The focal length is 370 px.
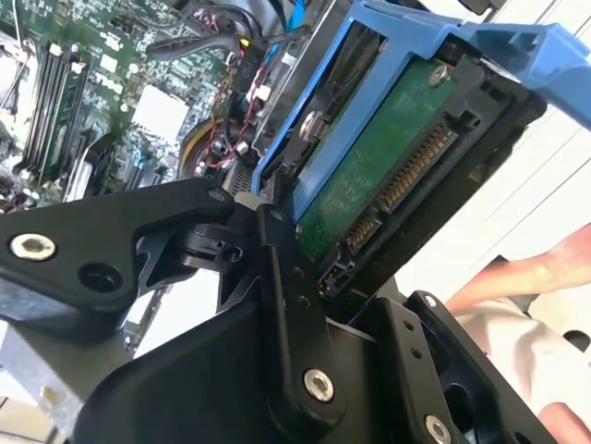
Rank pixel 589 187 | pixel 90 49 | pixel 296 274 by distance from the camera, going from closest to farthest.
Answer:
pixel 296 274, pixel 90 49, pixel 589 187

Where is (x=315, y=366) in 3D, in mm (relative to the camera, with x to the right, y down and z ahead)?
(4, 27, 68)

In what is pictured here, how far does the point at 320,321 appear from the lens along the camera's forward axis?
8.0 centimetres

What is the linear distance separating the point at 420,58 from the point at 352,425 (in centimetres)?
9.7

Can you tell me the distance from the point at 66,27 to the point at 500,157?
395 millimetres

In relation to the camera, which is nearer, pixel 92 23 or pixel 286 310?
pixel 286 310

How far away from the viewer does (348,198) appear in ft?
0.372

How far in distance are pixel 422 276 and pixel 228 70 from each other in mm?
352

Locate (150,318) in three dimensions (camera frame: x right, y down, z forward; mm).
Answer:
(-165, 114, 420)

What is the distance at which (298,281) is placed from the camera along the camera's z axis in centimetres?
8.9

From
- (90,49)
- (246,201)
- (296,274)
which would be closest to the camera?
(296,274)

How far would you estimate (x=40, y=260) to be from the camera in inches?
2.48

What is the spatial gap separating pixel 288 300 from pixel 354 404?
0.025 metres

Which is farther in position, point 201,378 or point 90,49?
point 90,49

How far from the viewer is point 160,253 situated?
97mm

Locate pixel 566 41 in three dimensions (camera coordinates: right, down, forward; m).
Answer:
(0.052, -0.034, 0.069)

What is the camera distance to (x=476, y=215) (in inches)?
17.41

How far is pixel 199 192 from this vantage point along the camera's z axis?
4.13 inches

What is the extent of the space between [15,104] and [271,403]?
1.449ft

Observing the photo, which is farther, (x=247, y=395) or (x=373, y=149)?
(x=373, y=149)

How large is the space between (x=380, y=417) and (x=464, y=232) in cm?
42.8

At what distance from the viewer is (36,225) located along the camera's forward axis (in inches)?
2.71

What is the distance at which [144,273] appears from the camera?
93 millimetres
